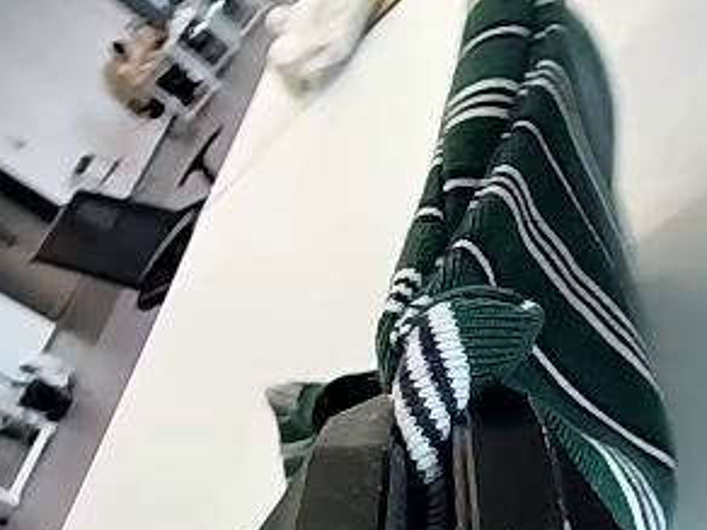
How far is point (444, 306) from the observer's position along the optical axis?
84 mm

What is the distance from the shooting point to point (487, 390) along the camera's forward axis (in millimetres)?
81

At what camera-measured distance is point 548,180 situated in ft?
0.449

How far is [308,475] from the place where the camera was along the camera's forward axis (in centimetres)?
7.0

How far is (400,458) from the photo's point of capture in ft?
0.241

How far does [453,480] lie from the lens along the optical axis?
0.230 ft

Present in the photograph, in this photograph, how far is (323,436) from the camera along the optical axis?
0.077 meters

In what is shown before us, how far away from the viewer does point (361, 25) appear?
3.130ft

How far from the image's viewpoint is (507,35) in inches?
6.25
